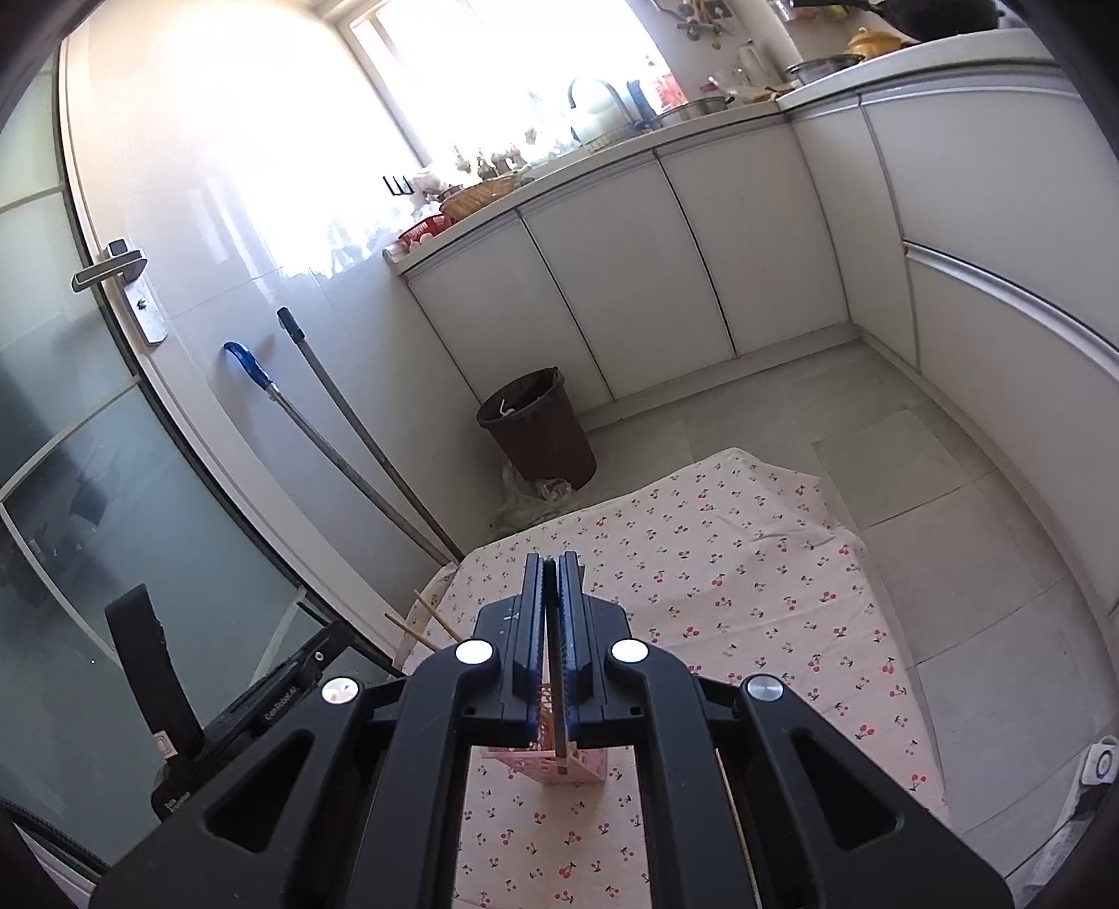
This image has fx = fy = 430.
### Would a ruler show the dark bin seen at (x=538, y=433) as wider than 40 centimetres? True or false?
false

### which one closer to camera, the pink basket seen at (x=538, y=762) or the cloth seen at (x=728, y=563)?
The pink basket, I think.

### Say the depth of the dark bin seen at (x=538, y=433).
109.1 centimetres from the camera.

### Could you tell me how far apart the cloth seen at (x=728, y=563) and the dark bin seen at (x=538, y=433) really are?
Approximately 70.5 centimetres.

